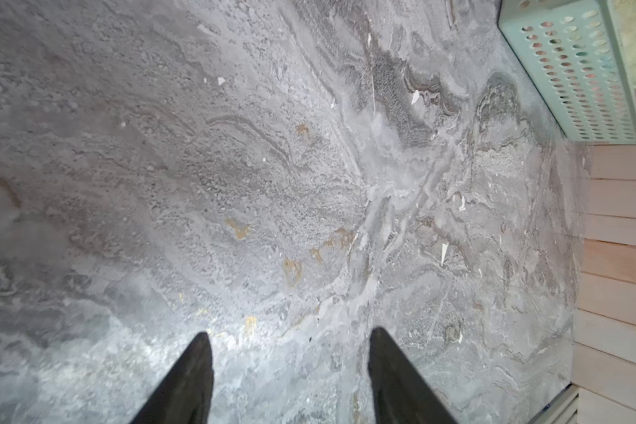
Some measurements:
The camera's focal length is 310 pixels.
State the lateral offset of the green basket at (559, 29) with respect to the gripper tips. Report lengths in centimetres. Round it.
From here, 26 cm right.
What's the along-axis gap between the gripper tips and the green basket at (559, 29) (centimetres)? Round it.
25 cm from the fingertips.
